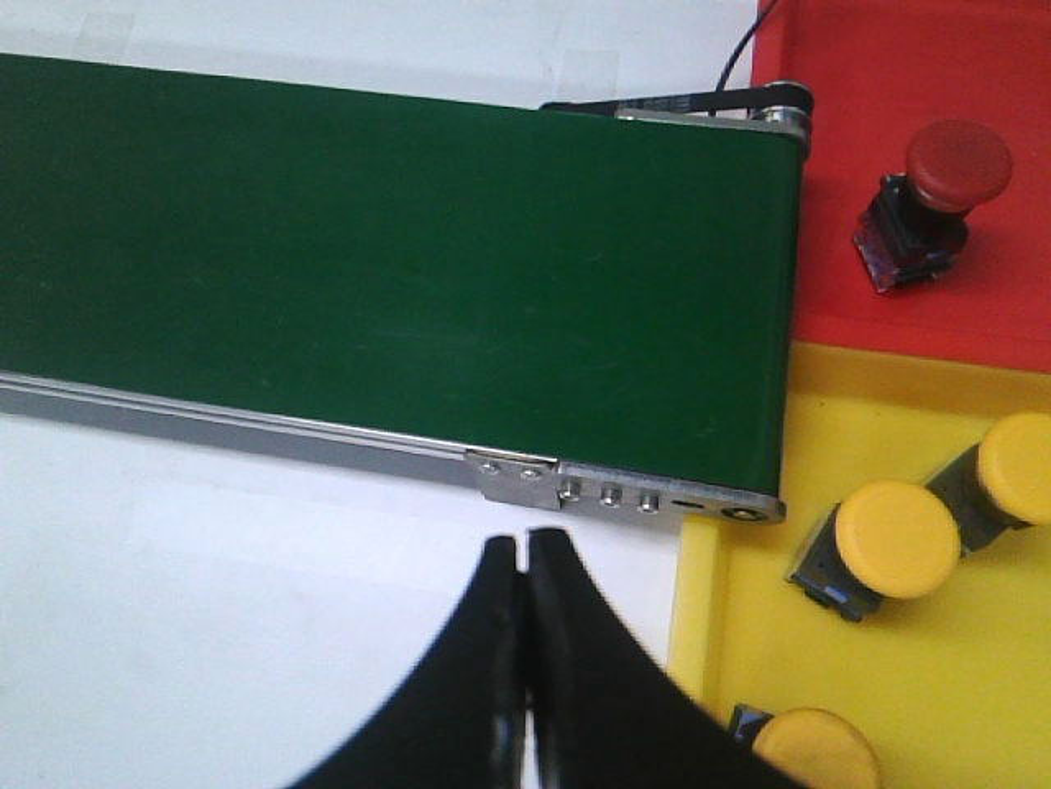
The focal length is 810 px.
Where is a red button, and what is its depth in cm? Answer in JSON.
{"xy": [958, 160], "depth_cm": 31.2}
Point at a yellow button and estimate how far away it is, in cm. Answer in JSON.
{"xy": [895, 530], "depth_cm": 26.4}
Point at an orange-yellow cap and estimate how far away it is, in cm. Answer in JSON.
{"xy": [808, 743], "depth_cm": 24.4}
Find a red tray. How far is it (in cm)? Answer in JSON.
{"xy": [889, 69], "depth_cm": 42.3}
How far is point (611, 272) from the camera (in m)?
0.32
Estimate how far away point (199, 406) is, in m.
0.31
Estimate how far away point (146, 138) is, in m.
0.35
